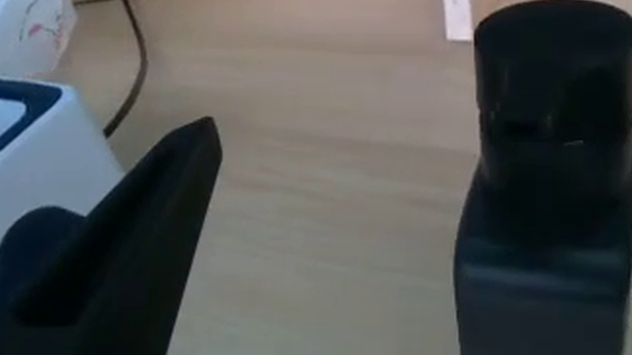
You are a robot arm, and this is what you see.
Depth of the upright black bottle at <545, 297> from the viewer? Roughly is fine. 121 millimetres.
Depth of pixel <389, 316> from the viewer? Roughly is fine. 251 millimetres.
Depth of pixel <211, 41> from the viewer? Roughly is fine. 498 millimetres.
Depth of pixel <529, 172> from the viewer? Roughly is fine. 120 millimetres.
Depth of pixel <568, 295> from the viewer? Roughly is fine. 119 millimetres.
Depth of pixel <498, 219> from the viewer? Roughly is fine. 129 millimetres.
